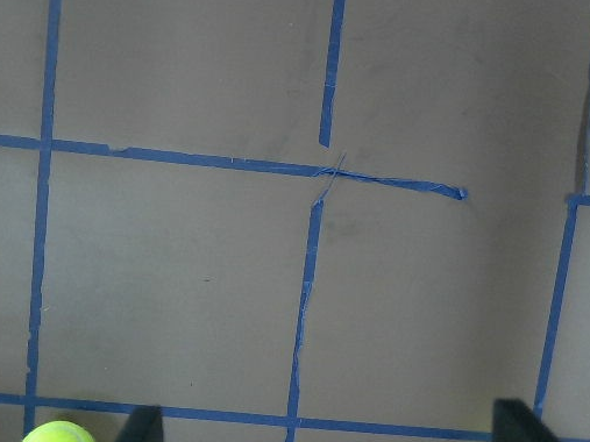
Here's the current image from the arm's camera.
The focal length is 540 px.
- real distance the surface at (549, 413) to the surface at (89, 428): 44.2 centimetres
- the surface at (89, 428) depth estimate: 50.3 centimetres
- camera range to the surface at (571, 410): 53.1 centimetres
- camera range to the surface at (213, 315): 49.7 centimetres
